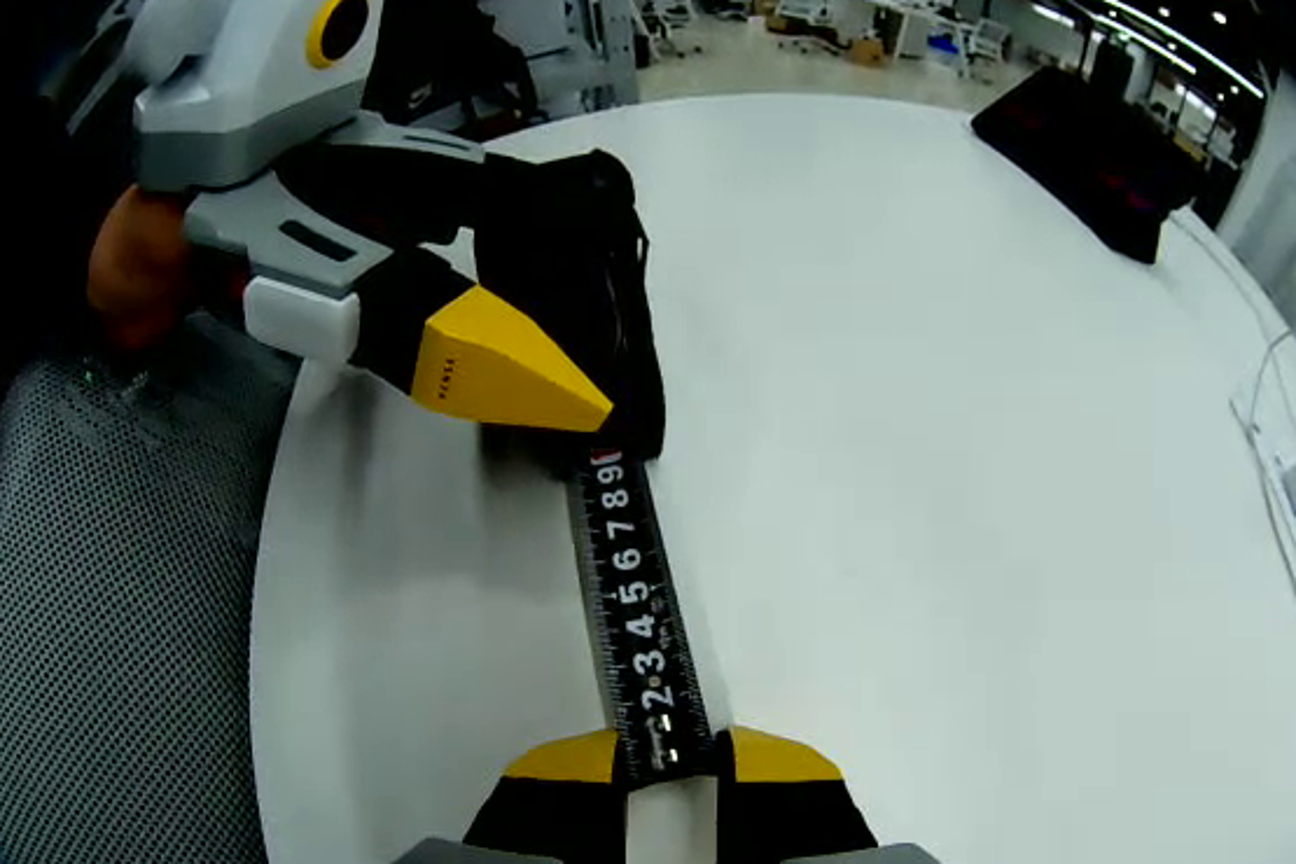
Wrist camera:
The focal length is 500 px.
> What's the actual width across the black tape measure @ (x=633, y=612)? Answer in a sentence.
Measured across, the black tape measure @ (x=633, y=612) comes to 2.2 cm.
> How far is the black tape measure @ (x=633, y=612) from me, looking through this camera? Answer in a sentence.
Relative to the camera, the black tape measure @ (x=633, y=612) sits at a depth of 11.5 cm.
